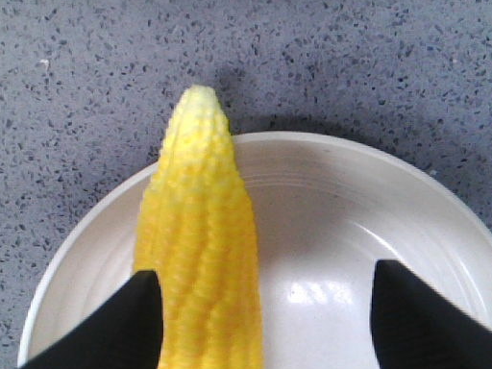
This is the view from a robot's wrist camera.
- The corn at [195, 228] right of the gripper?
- No
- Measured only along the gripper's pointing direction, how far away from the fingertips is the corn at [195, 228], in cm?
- ~3.4 centimeters
